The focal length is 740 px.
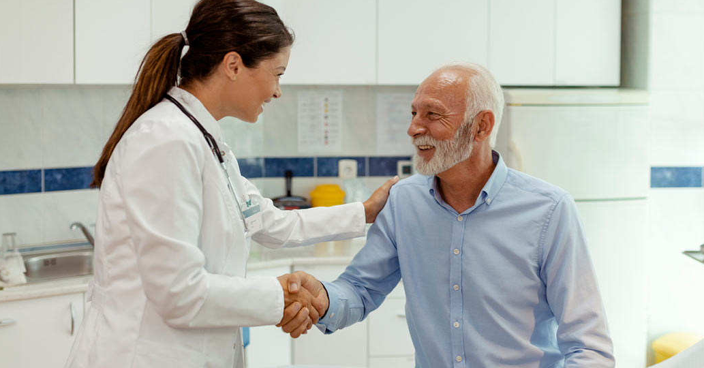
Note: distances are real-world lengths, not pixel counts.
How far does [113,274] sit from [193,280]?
0.63ft

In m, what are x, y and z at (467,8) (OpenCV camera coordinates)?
(0.53, -0.80, 3.40)

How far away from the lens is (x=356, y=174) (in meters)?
3.81

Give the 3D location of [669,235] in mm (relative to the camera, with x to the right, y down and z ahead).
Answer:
(1542, 250, 3630)

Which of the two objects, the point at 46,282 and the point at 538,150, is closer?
the point at 46,282

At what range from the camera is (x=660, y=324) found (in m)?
3.64

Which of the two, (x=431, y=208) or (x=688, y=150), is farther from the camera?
(x=688, y=150)

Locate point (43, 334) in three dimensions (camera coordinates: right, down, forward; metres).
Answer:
(-1.09, 0.53, 2.58)

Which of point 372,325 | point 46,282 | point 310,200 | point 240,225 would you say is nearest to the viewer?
point 240,225

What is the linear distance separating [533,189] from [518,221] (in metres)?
0.09

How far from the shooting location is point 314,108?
3.74m

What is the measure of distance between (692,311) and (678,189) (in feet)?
1.97

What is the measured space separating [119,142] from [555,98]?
2.30 m

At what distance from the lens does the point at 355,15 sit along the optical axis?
10.9 ft

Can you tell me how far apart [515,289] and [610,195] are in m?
1.83

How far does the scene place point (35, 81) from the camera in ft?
9.09

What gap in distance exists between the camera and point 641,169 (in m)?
3.41

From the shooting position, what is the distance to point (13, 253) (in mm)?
2848

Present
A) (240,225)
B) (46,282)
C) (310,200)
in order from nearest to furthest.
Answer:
(240,225) < (46,282) < (310,200)

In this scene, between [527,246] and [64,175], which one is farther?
[64,175]

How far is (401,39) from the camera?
337cm

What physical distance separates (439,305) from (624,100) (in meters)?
1.96

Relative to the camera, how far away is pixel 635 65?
367 cm
